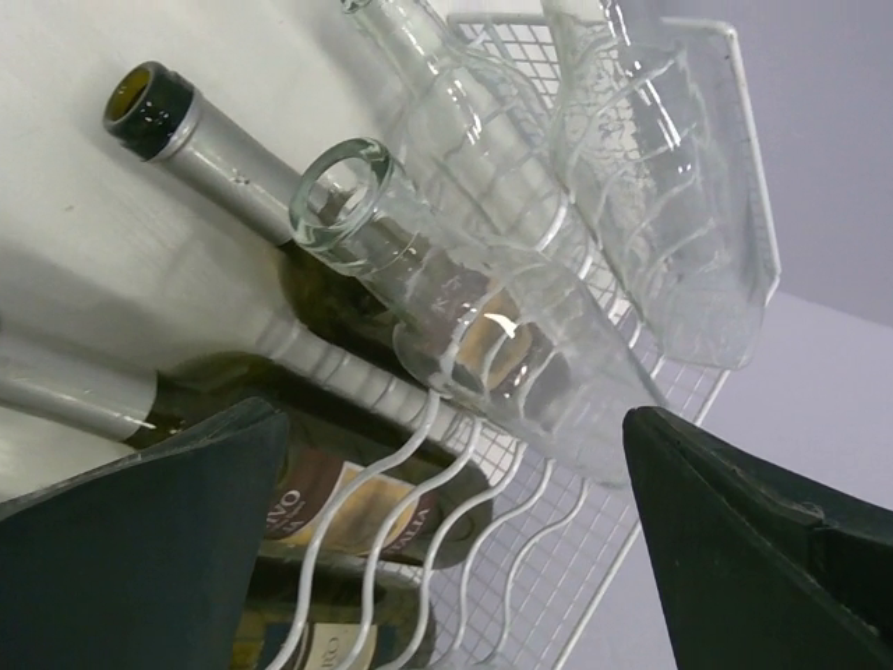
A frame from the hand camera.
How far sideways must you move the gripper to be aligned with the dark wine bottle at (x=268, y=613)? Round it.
left 9 centimeters
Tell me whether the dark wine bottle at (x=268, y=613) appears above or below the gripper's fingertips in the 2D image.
below
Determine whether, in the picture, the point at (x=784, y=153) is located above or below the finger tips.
above
